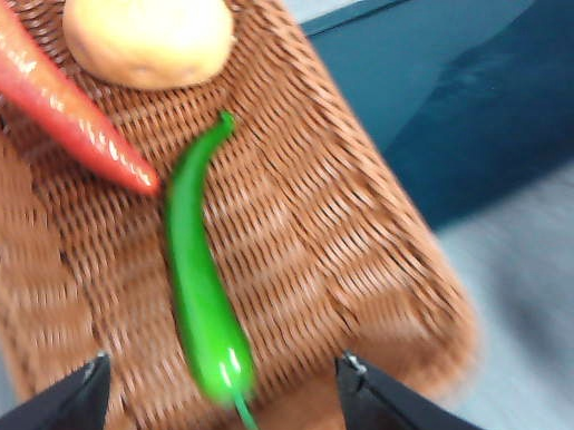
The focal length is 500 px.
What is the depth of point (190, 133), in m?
0.30
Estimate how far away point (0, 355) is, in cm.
27.3
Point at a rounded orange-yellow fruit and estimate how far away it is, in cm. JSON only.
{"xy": [147, 40], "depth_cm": 25.9}
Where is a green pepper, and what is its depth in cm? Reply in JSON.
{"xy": [201, 280], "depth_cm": 24.6}
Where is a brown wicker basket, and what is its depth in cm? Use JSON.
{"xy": [339, 256], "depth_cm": 27.4}
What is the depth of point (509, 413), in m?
0.28
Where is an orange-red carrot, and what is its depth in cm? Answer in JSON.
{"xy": [28, 84], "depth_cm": 25.1}
